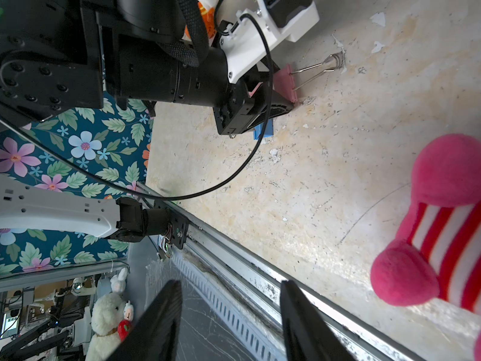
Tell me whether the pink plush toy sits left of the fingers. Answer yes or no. no
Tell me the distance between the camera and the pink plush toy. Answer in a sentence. The camera is separated from the pink plush toy by 12.7 centimeters.
